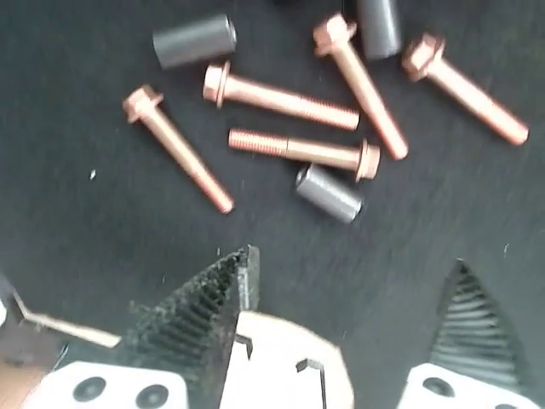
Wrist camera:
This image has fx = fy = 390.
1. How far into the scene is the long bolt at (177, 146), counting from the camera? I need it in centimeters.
Approximately 20.0 cm.
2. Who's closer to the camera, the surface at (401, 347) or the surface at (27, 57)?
Closer: the surface at (27, 57)
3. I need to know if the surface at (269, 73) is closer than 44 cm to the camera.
yes
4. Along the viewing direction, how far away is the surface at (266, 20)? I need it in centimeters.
Close to 18.0 cm.
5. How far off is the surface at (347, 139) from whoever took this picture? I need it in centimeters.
It's 20.1 cm away.
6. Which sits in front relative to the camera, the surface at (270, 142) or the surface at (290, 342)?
That's the surface at (270, 142).
